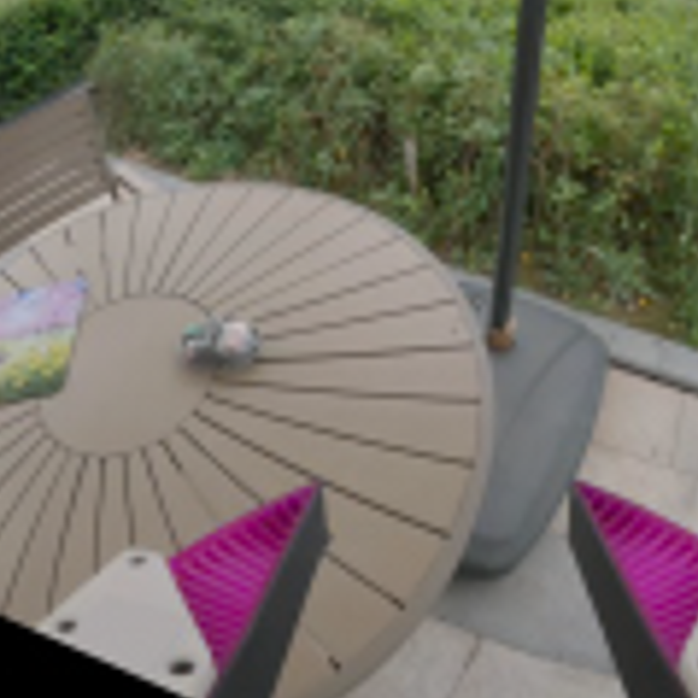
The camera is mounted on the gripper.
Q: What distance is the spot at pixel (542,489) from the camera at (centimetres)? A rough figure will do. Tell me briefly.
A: The spot at pixel (542,489) sits 118 cm from the camera.
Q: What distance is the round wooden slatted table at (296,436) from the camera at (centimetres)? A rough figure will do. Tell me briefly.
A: The round wooden slatted table at (296,436) sits 50 cm from the camera.
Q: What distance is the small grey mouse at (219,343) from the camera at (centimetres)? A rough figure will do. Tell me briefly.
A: The small grey mouse at (219,343) sits 56 cm from the camera.
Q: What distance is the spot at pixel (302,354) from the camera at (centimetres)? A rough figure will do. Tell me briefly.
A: The spot at pixel (302,354) sits 57 cm from the camera.
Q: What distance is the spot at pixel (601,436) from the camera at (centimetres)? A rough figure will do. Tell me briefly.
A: The spot at pixel (601,436) sits 142 cm from the camera.
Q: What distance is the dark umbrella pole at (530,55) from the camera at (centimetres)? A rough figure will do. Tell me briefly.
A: The dark umbrella pole at (530,55) sits 79 cm from the camera.
